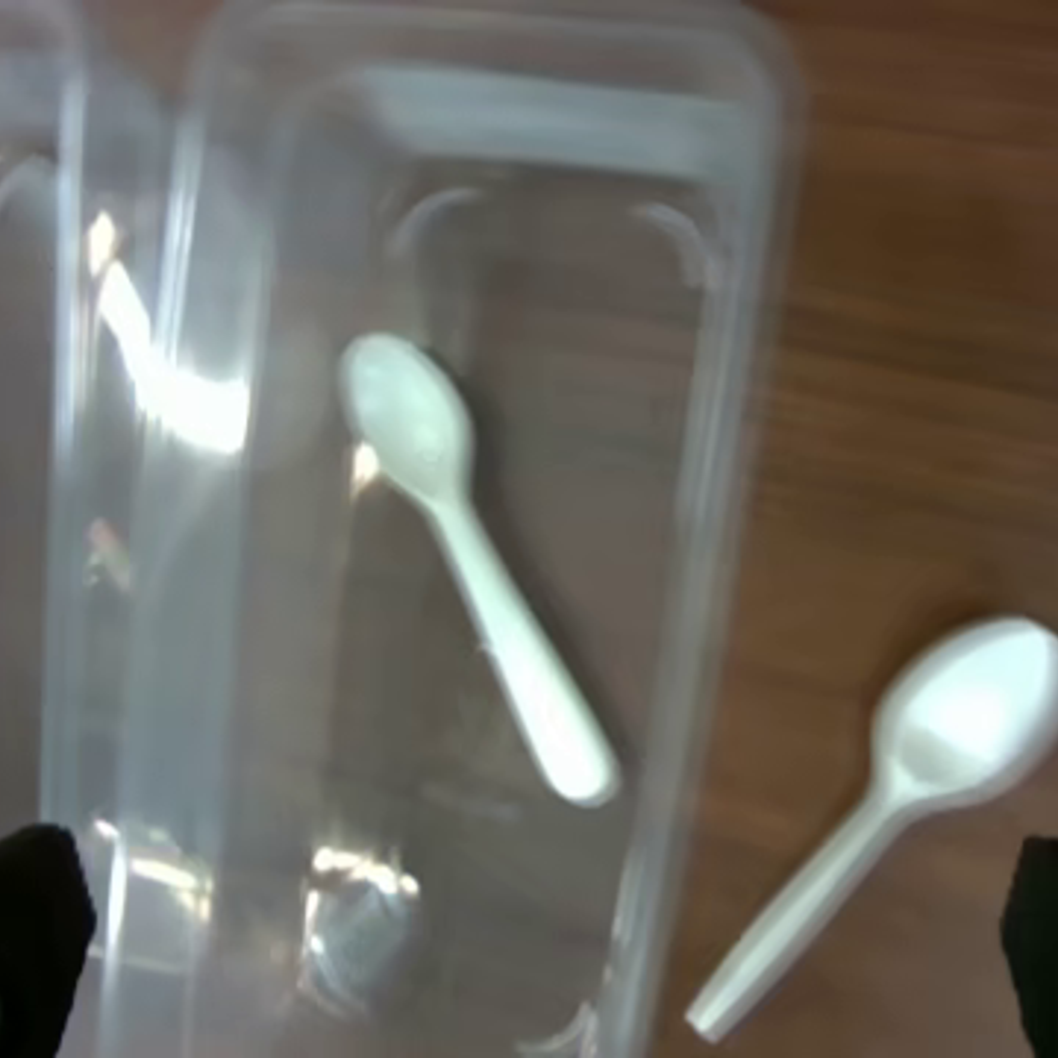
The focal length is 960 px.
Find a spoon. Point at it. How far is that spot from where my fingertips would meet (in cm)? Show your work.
Where the fingertips would meet: at (541, 875), depth: about 9.5 cm
Spoon: at (407, 412), depth: about 29.3 cm
Forward = object depth - fingertip depth = 29.3 - 9.5 = 19.8 cm
Right of the fingertips: about -4.2 cm
Down from the fingertips: about -6.9 cm
Distance = sqrt(forward^2 + right^2 + down^2) = sqrt(19.8^2 + (-4.2)^2 + (-6.9)^2) = 21.4 cm
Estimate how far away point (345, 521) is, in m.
0.32
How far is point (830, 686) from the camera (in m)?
0.29
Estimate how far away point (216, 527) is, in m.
0.33
